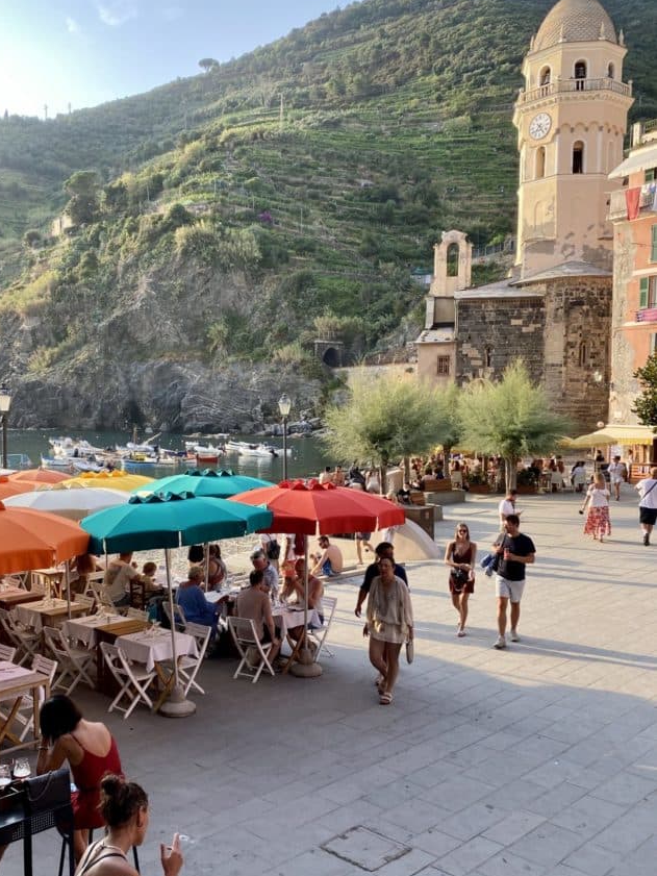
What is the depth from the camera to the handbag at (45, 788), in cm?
389.8
